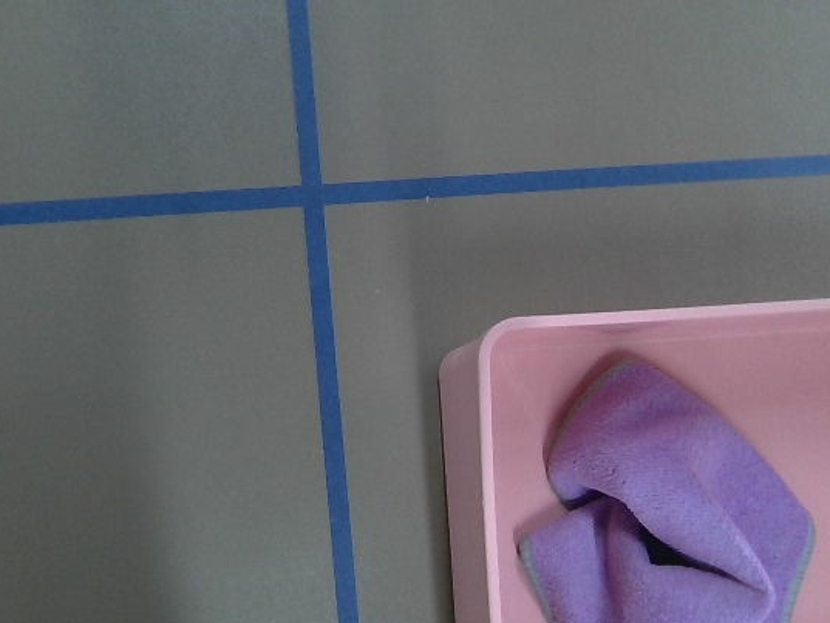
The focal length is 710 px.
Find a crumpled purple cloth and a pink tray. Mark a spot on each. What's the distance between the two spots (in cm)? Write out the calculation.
Crumpled purple cloth: pixel (670, 540), depth ≈ 30.6 cm
Pink tray: pixel (520, 464), depth ≈ 36.1 cm
Difference across the image ≈ 5.7 cm
Depth difference = 36.1 - 30.6 = 5.5 cm
Total distance = √(difference across the image² + depth difference²) = √(5.7² + 5.5²) = 7.9 cm
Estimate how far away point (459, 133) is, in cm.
35.5
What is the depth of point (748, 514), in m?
0.35
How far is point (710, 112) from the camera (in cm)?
36.9
